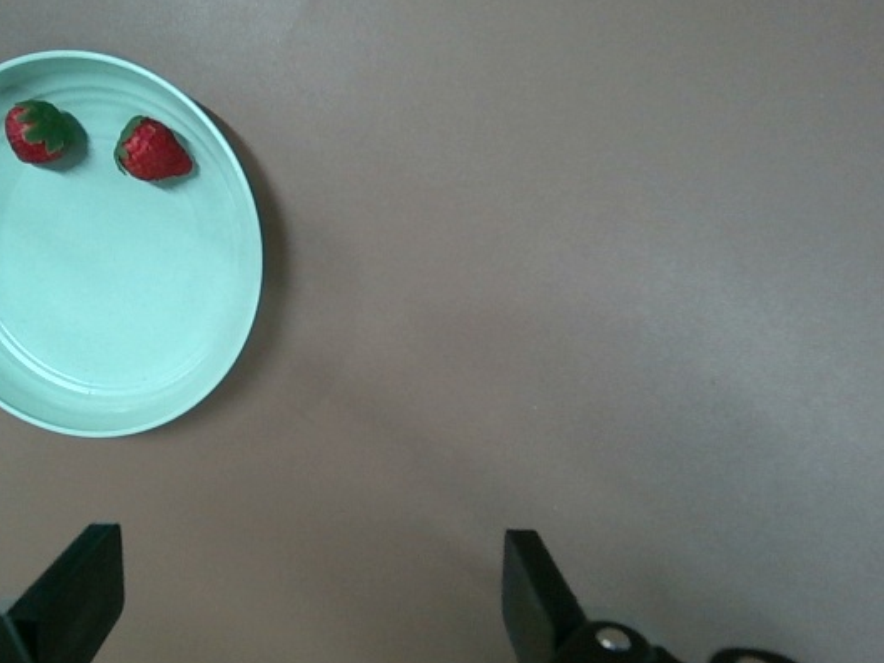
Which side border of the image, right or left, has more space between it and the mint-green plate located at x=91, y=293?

right

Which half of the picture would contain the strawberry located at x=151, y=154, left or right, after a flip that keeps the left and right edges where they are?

left

